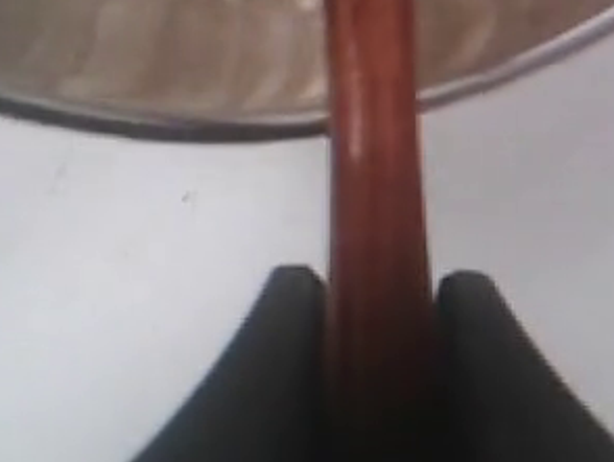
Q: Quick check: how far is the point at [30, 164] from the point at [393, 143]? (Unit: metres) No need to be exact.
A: 0.11 m
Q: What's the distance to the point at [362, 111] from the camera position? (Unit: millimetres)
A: 99 mm
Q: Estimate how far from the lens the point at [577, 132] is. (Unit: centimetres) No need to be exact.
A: 24 cm
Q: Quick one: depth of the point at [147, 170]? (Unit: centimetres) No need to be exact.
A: 20 cm
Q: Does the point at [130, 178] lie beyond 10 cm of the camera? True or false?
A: True
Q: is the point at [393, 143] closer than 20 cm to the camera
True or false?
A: True
